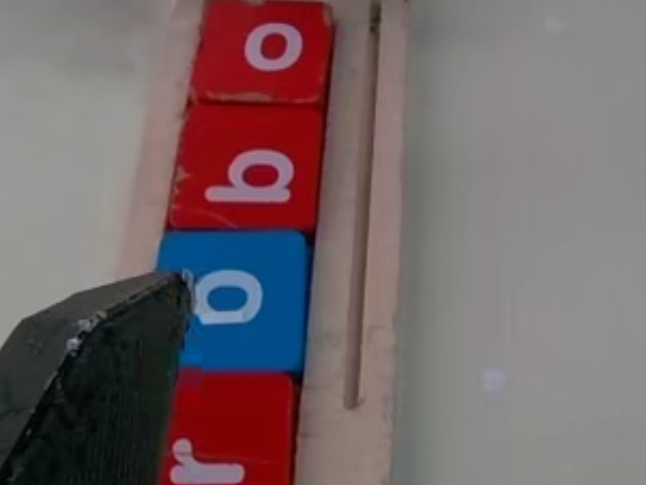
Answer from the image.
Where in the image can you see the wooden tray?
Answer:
380,365
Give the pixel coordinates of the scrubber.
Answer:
I can't spot any scrubber.
